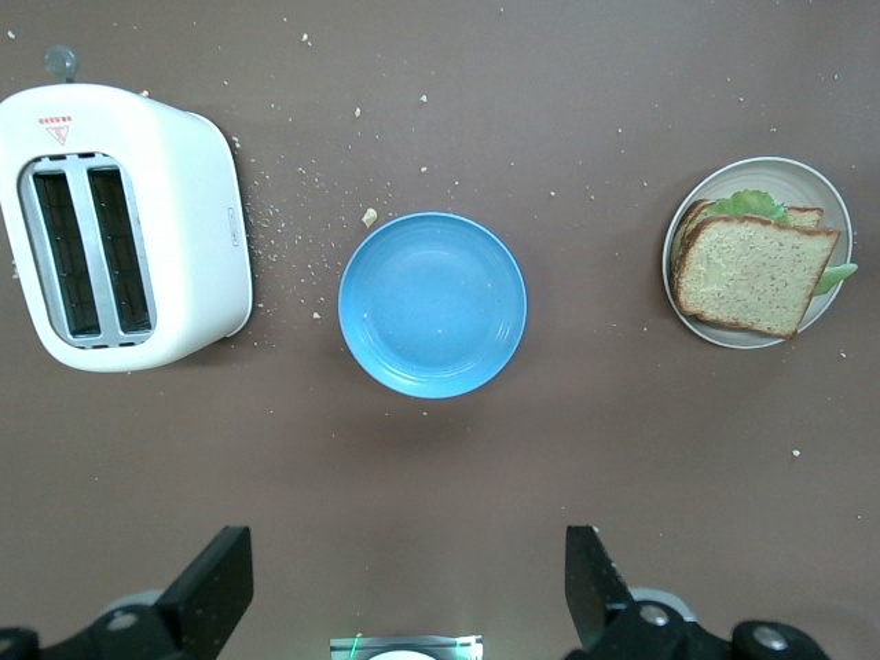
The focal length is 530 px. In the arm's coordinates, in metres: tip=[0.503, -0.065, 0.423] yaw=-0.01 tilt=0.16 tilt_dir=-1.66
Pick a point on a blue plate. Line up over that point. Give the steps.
Blue plate: at (432, 292)
Where the gripper would land: (439, 297)
Error right in the image ≈ -0.007 m
Error up in the image ≈ 0.006 m
Image right, in the arm's axes = (cos(yaw), sin(yaw)) = (cos(-0.01), sin(-0.01)) = (1.000, -0.010)
Image up, in the arm's axes = (-sin(yaw), cos(yaw)) = (0.010, 1.000)
Move = error right × image right + error up × image up = -0.007 × (1.000, -0.010) + 0.006 × (0.010, 1.000) = (-0.007, 0.006) m
New position = tip + move = (0.503, -0.065) + (-0.007, 0.006) = (0.496, -0.059) m
Distance to move = √((-0.007)² + 0.006²) = 0.009 m
Lined up before moving (within 0.02 m)? 0.009 < 0.02, so yes
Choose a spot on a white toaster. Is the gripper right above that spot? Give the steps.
White toaster: at (120, 200)
Where the gripper would land: (439, 297)
Error right in the image ≈ -0.253 m
Error up in the image ≈ 0.108 m
Image right, in the arm's axes = (cos(yaw), sin(yaw)) = (cos(-0.01), sin(-0.01)) = (1.000, -0.010)
Image up, in the arm's axes = (-sin(yaw), cos(yaw)) = (0.010, 1.000)
Move = error right × image right + error up × image up = -0.253 × (1.000, -0.010) + 0.108 × (0.010, 1.000) = (-0.252, 0.111) m
New position = tip + move = (0.503, -0.065) + (-0.252, 0.111) = (0.251, 0.046) m
Distance to move = √((-0.252)² + 0.111²) = 0.275 m
Lined up (within 0.02 m)? 0.275 ≥ 0.02, so no
